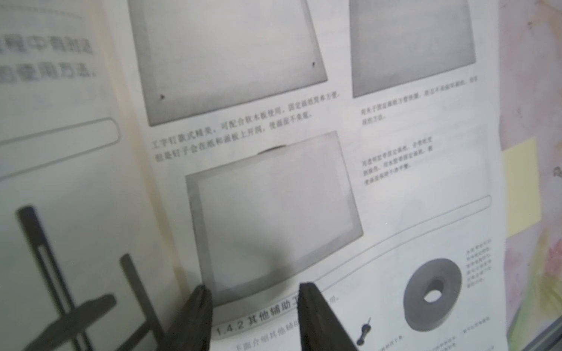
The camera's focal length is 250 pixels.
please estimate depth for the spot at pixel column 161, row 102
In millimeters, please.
84

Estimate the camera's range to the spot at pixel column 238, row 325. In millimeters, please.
111

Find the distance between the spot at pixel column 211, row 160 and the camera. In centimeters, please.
9.4

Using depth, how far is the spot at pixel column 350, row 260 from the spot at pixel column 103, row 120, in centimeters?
11.8

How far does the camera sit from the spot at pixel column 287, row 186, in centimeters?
10.8

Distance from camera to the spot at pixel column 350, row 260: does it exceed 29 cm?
Nope

